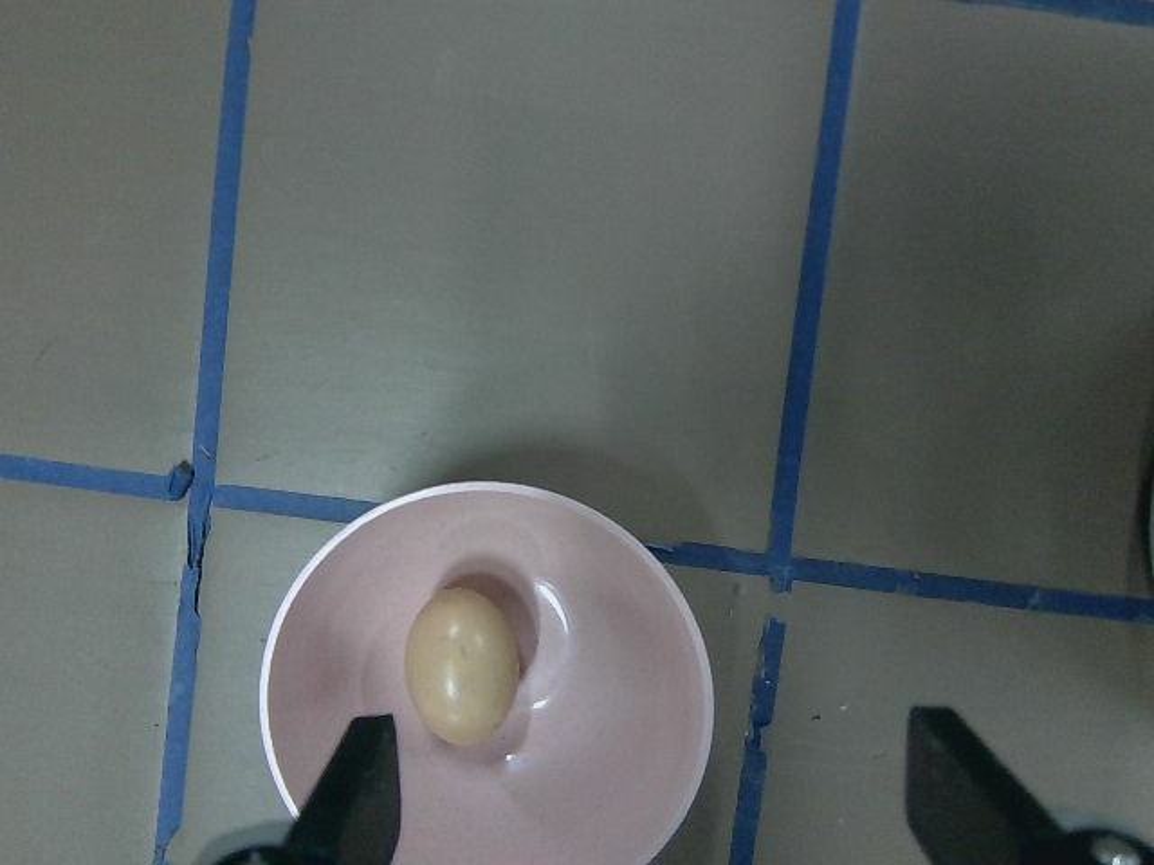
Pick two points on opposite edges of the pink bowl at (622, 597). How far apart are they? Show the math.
Physical size ~ 14.7 cm
Opposite edges: (260, 673), (711, 673)
Apparent size = 711 - 260 = 451 px
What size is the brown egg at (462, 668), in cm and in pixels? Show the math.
Physical size ~ 5.7 cm
Opposite edges: (462, 588), (462, 746)
Apparent size = 746 - 588 = 158 px
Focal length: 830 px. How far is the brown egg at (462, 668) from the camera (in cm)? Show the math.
Depth = focal length * physical size / apparent size = 830 * 5.7 / 158 = 29.9 cm
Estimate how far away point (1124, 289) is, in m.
0.33
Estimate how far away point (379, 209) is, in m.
0.33
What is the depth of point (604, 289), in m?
0.33
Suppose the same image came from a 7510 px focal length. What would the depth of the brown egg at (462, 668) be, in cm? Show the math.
Depth = focal length * physical size / apparent size = 7510 * 5.7 / 158 = 270.9 cm
